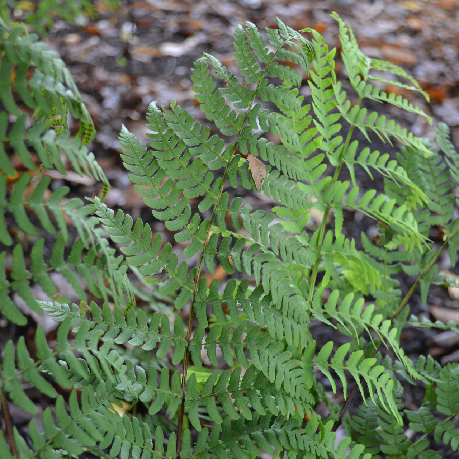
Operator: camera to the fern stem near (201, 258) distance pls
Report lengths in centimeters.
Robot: ~64.4 cm
